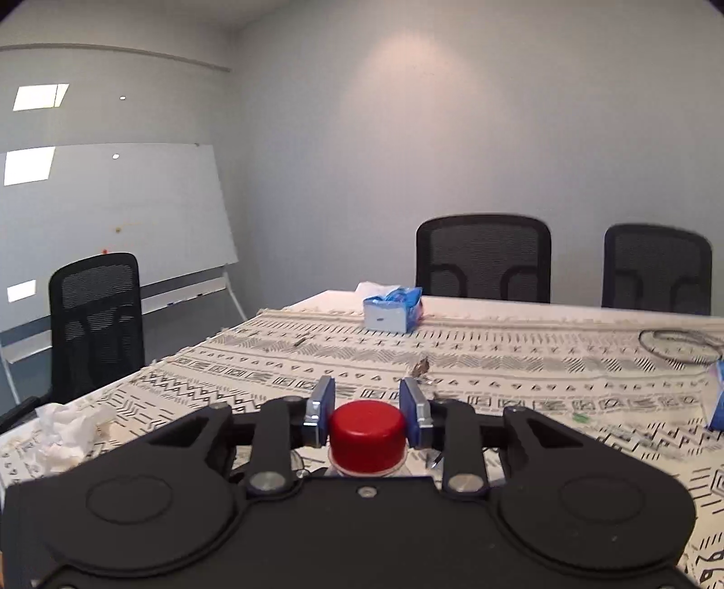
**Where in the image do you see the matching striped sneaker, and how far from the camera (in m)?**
not in the image

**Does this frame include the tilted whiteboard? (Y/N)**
Y

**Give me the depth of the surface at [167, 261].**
around 1.65 m

